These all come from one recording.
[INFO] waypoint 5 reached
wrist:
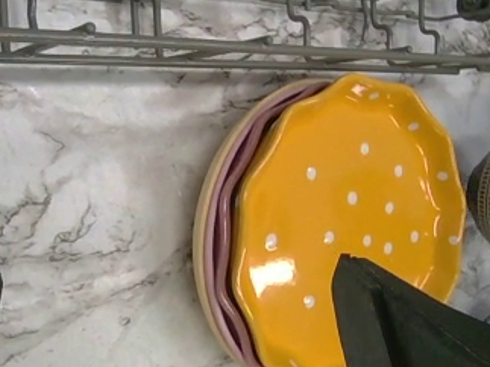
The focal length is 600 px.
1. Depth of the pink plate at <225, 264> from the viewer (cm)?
31.8 cm
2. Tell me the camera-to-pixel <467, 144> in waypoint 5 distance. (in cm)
56.4 cm
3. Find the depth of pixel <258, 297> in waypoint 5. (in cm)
33.4 cm
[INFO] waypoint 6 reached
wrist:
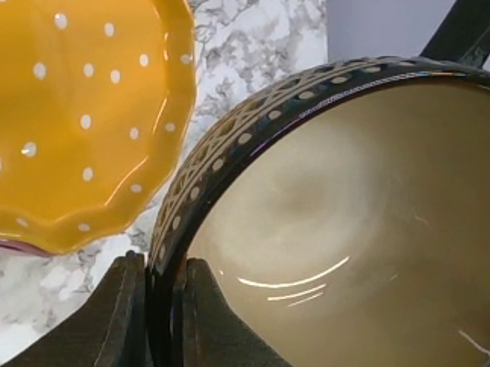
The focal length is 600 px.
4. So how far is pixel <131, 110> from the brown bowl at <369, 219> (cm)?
21.2 cm
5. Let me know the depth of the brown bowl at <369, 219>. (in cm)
18.7 cm
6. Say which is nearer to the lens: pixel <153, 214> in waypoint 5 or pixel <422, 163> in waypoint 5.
pixel <153, 214> in waypoint 5
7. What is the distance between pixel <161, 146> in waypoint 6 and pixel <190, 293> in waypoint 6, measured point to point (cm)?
27.8 cm
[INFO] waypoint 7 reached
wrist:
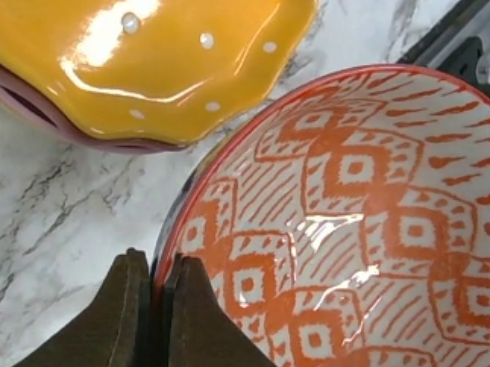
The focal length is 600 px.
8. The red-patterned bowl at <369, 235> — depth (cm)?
19.2 cm
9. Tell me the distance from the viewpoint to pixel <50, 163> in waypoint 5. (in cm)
29.4 cm
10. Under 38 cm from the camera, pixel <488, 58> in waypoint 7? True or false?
false
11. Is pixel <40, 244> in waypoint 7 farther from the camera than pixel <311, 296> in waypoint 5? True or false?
false
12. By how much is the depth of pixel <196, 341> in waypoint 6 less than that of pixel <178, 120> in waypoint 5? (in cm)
25.7 cm
